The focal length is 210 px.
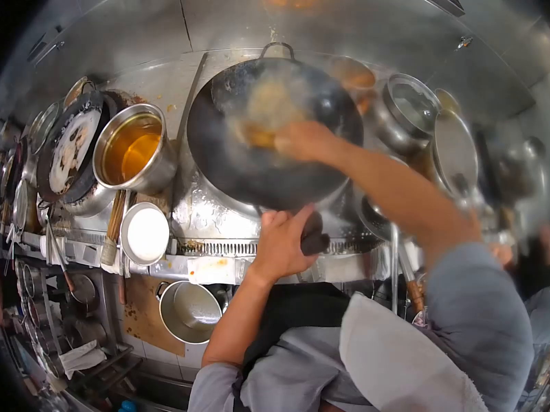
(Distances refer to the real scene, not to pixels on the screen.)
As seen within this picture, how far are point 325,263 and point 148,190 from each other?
0.564 meters

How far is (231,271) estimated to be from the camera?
564 mm

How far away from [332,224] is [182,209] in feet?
1.596

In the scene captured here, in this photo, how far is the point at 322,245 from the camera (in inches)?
14.59

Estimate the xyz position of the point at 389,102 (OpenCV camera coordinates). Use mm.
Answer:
(421, -400, 644)

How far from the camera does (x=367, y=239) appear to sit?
648mm

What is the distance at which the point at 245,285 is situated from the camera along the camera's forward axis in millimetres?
378

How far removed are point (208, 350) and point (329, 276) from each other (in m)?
0.389

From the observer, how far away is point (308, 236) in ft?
1.195

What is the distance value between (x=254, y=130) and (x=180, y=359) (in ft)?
5.115

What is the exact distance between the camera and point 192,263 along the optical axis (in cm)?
55.5

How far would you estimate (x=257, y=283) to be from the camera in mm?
367

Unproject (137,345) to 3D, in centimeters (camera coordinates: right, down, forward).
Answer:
(-111.5, 106.8, 111.7)

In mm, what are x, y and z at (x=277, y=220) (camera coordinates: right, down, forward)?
(4, 27, 391)

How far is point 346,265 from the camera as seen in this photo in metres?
0.576

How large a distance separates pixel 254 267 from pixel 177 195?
41.8cm

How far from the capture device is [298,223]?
36.1cm

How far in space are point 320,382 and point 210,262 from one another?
18.31 inches
